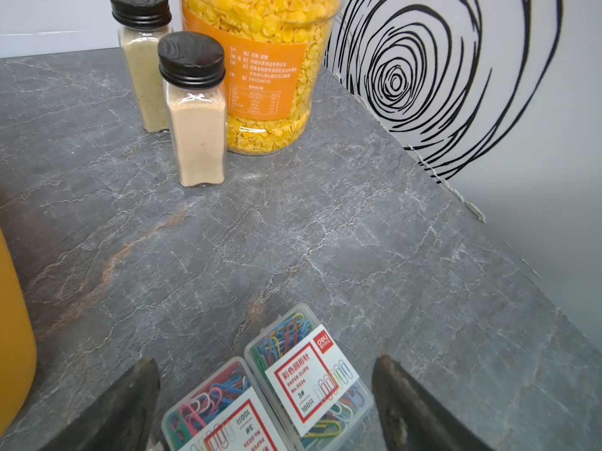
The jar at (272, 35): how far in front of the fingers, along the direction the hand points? ~15.3 cm
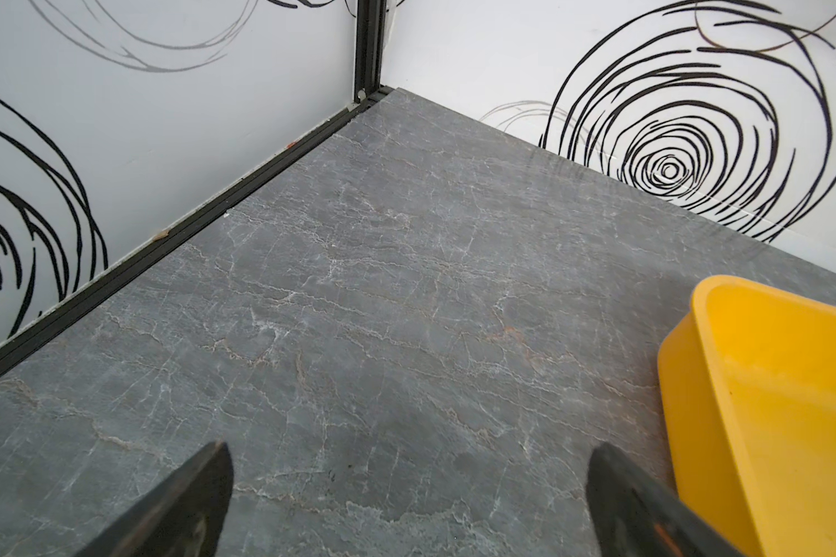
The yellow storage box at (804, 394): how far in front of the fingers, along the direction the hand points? ~14.8 cm
